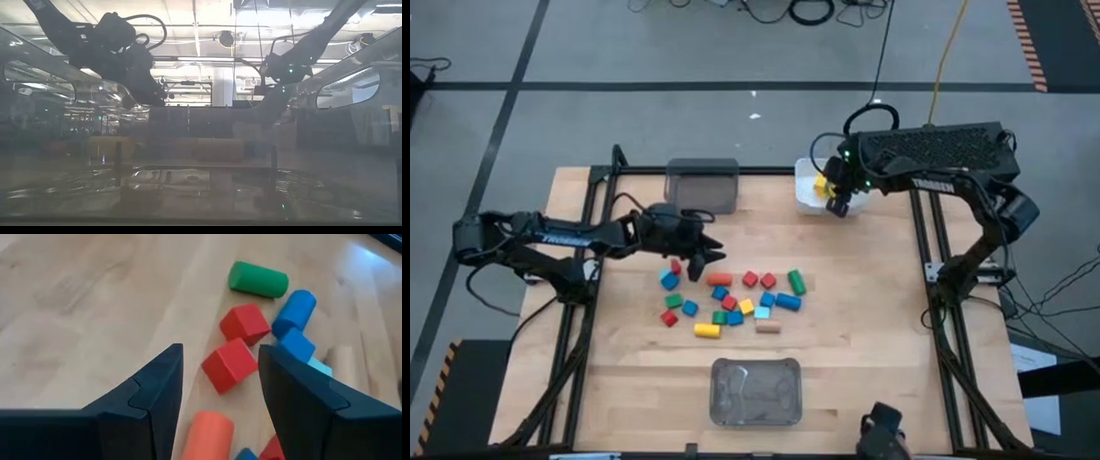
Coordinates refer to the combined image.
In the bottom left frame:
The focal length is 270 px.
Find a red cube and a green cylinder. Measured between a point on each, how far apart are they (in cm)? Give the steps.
Red cube: pixel (229, 365), depth ≈ 20.4 cm
Green cylinder: pixel (258, 278), depth ≈ 28.5 cm
Gap in the image plane ≈ 8.7 cm
Depth gap = 28.5 − 20.4 = 8.1 cm
Total distance = √(gap in the image plane² + depth gap²) = √(8.7² + 8.1²) = 11.9 cm
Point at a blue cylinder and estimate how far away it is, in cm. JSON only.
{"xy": [296, 311], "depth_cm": 27.4}
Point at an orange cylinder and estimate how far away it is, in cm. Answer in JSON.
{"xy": [209, 431], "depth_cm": 17.3}
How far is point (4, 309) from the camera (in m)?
0.193
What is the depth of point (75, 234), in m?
0.257
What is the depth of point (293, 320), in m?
0.262
